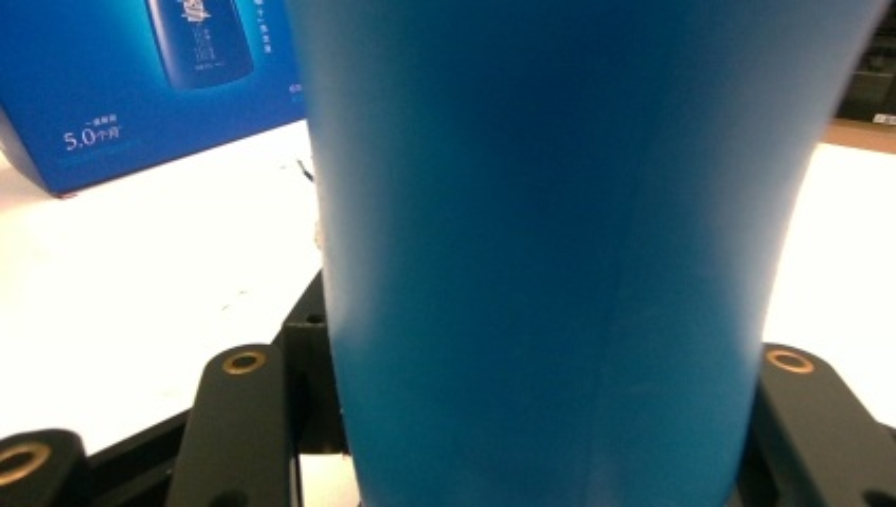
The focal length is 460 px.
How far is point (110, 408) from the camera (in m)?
0.155
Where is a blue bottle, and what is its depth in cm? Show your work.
Pixel: (197, 26)
Endpoints: (159, 48), (241, 28)
Size in pixels = sqrt((241 - 159)^2 + (48 - 28)^2) = 84 px
Actual size ≈ 6.1 cm
Distance from the camera = focal length * actual size / size in pixels = 460 * 6.1 / 84 = 33.4 cm
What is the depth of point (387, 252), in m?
0.047
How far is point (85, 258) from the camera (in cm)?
23.5
